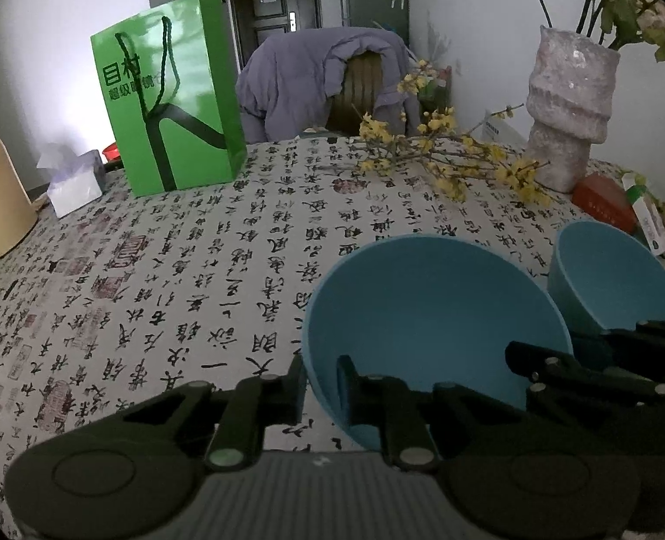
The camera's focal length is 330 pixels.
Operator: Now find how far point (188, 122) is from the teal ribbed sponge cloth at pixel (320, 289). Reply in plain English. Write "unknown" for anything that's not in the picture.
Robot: unknown
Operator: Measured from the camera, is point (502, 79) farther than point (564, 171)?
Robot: Yes.
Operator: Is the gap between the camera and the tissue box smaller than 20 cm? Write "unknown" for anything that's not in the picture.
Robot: No.
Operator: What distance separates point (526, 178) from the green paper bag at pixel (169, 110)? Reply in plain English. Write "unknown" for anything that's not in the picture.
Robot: As the crow flies, point (526, 178) to the green paper bag at pixel (169, 110) is 47.1 cm.
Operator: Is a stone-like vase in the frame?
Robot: Yes.
